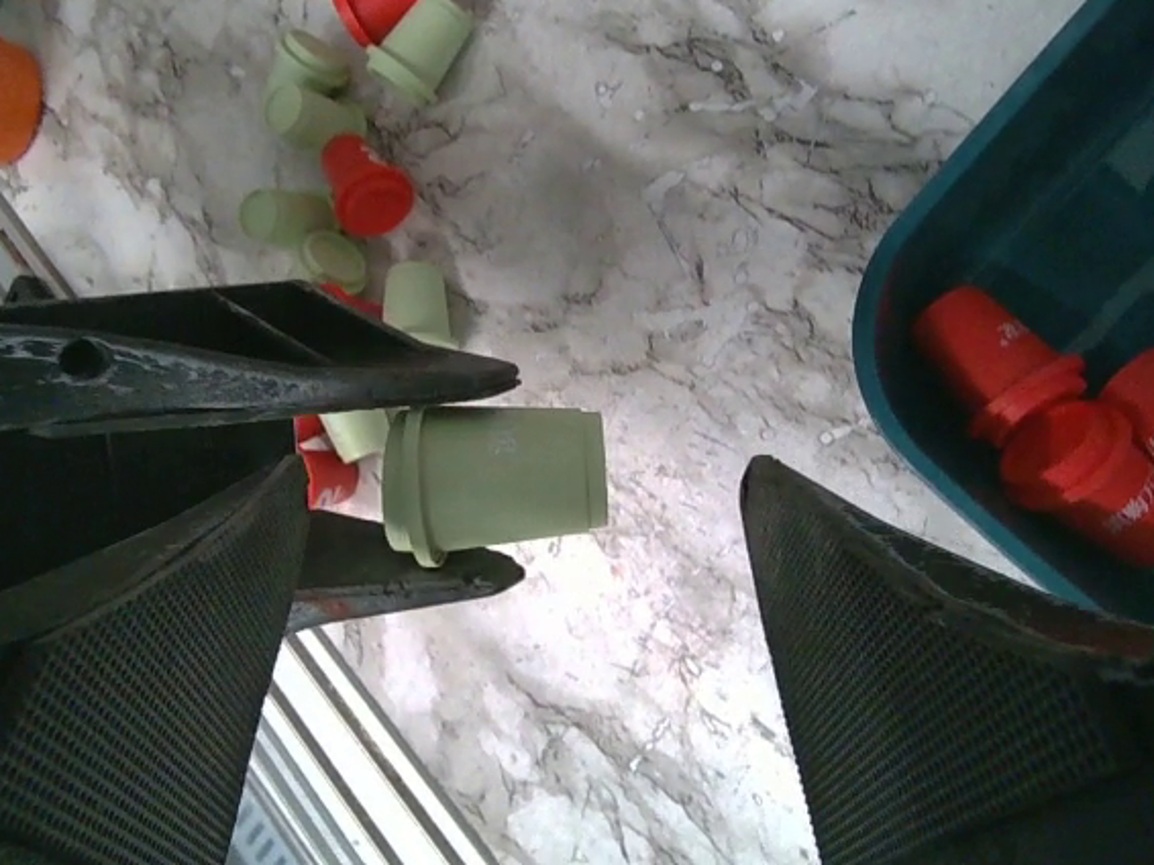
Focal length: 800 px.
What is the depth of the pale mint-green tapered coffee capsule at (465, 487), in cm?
15.5
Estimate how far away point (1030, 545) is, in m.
0.20
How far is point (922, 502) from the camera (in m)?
0.27
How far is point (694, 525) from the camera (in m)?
0.30
